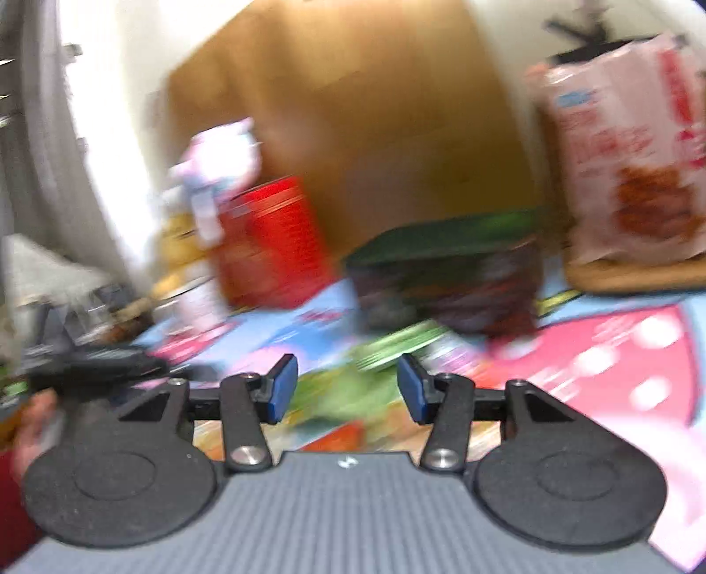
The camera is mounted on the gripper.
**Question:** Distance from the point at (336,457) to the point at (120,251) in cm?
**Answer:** 97.1 cm.

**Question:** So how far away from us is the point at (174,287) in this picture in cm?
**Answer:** 60.5 cm.

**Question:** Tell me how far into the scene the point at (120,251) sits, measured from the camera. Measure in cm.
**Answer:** 77.5 cm.

